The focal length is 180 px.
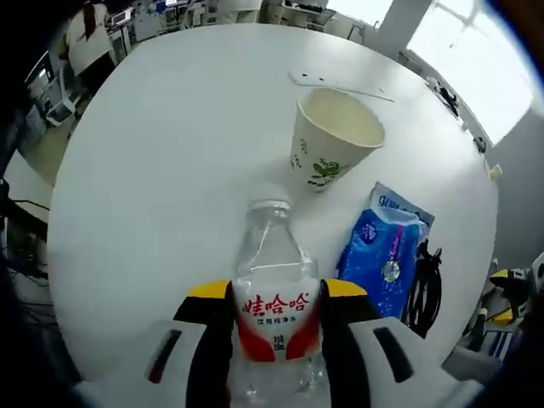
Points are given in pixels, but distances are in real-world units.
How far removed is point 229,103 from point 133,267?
223 millimetres

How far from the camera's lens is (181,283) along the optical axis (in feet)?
0.401

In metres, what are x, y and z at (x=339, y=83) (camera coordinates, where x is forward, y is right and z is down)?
(0.291, 0.125, -0.241)

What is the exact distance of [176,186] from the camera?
153mm

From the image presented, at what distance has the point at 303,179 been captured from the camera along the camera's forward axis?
0.161m

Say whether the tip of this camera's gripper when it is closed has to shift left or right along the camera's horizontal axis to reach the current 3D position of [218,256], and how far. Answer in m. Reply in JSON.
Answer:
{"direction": "left", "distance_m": 0.047}

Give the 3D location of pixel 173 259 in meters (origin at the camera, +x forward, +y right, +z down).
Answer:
(0.128, -0.088, 0.048)

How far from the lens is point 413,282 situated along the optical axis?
13.2cm

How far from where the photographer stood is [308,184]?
165mm

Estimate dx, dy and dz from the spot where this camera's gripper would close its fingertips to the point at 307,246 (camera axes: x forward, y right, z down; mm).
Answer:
(30, 29, -12)

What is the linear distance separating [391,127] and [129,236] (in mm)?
417

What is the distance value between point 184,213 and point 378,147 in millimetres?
166

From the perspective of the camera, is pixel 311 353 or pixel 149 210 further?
pixel 149 210

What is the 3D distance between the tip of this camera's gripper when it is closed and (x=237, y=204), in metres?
0.068

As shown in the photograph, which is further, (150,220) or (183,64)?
(183,64)

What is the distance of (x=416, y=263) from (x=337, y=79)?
0.362 m

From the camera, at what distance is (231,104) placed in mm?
207

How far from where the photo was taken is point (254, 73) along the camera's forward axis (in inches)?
9.88

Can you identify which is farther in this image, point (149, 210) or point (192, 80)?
point (192, 80)

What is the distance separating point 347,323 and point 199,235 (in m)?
0.128

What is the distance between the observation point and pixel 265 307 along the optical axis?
79mm

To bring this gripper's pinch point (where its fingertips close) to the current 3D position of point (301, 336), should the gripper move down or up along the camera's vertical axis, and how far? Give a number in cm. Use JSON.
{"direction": "down", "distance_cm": 2.0}

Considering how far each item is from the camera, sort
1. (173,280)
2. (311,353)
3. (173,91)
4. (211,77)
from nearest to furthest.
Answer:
(311,353) < (173,280) < (173,91) < (211,77)

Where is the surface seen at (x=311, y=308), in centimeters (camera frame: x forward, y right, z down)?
(8.3, 1.8, 5.6)

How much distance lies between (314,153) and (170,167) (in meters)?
0.141

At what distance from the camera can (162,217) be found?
140 millimetres

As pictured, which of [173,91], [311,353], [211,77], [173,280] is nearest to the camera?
[311,353]
